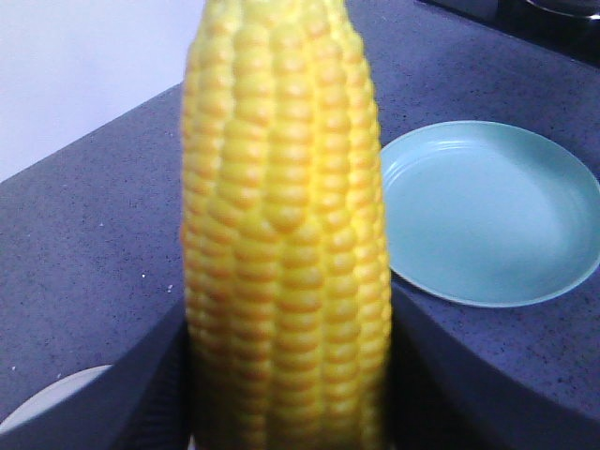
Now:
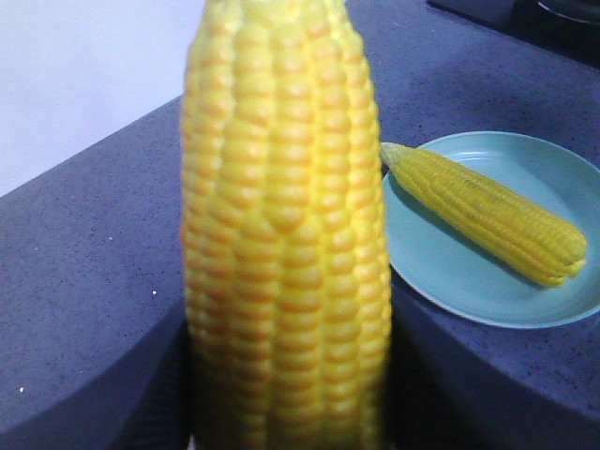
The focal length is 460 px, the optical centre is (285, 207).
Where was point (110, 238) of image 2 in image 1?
[100, 224]
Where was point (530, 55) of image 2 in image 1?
[513, 48]
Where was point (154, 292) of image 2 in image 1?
[143, 276]
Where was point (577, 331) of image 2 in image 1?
[549, 309]
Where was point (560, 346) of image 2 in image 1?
[532, 324]
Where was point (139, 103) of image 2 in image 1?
[131, 95]
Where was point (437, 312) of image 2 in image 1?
[415, 292]
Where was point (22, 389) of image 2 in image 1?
[13, 368]
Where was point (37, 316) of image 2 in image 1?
[29, 299]
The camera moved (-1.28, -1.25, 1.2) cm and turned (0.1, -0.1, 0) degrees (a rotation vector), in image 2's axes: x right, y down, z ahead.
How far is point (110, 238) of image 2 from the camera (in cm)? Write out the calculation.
In image 1: (100, 224)
Lens distortion: small
Without the rotation = (100, 224) rotated by (-0.1, 0.1, 0) degrees = (101, 225)
Parallax in y = 225 − 238 = -13 px
Pixels from centre = 225 − 207 = 18 px
Depth = (focal length × move down − pixels from centre × move ahead) ÷ parallax = (460 × (-1.25) − 18 × 1.2) ÷ (-13) = (-575 − 21.6) ÷ (-13) = -596.6 ÷ (-13) = 45.9 cm
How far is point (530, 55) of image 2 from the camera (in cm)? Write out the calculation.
In image 1: (513, 48)
Lens distortion: small
Without the rotation = (513, 48) rotated by (-0.1, 0.1, 0) degrees = (514, 49)
Parallax in x = 514 − 530 = -16 px
Pixels from centre = 514 − 285 = 229 px
Depth = (focal length × move right − pixels from centre × move ahead) ÷ parallax = (460 × (-1.28) − 229 × 1.2) ÷ (-16) = (-588.8 − 274.8) ÷ (-16) = -863.6 ÷ (-16) = 54.0 cm
